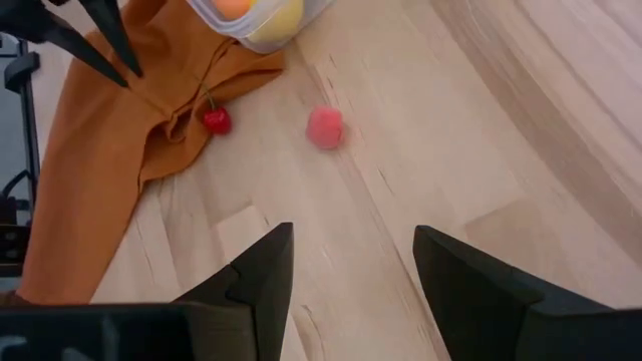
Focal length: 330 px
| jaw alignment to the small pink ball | left by 4 mm and up by 8 mm |
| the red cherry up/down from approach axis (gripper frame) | up by 6 mm |
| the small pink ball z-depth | 246 mm |
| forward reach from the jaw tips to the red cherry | 189 mm |
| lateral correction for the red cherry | left |
